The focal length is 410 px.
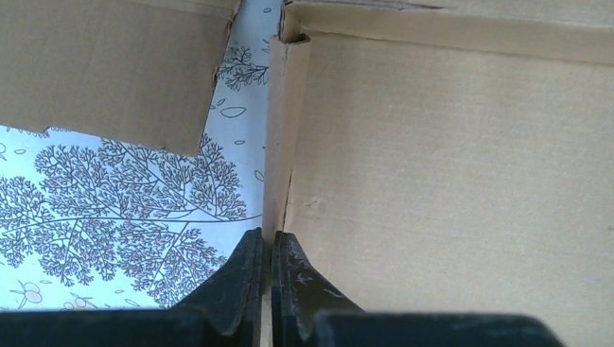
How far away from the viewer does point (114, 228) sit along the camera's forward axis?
0.205 metres

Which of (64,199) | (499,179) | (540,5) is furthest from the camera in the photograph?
(64,199)

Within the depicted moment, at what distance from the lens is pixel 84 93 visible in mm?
151

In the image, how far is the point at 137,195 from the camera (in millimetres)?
197

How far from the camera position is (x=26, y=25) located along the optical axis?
15.7cm

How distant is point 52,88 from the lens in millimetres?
150

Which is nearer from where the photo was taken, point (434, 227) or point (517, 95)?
point (517, 95)

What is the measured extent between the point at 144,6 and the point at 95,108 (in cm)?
4.7

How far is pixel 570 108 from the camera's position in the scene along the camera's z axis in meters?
0.169

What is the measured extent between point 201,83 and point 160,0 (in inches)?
1.58

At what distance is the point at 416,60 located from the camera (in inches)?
6.57

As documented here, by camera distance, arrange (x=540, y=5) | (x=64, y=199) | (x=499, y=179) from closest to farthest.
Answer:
1. (x=540, y=5)
2. (x=499, y=179)
3. (x=64, y=199)

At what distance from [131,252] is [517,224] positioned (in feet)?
0.624

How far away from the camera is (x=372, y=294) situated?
8.14 inches

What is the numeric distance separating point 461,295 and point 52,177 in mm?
213

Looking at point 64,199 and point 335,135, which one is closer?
point 335,135

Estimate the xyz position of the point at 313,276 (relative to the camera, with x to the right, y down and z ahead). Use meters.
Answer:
(0.001, 0.025, 0.097)

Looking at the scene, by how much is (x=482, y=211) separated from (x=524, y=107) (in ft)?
0.155

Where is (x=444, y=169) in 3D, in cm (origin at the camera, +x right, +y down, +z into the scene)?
(5.9, -0.1, 18.1)

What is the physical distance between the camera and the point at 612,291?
0.640ft

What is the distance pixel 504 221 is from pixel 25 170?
233 mm

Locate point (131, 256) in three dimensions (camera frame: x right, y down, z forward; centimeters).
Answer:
(-9.4, 4.5, 21.1)
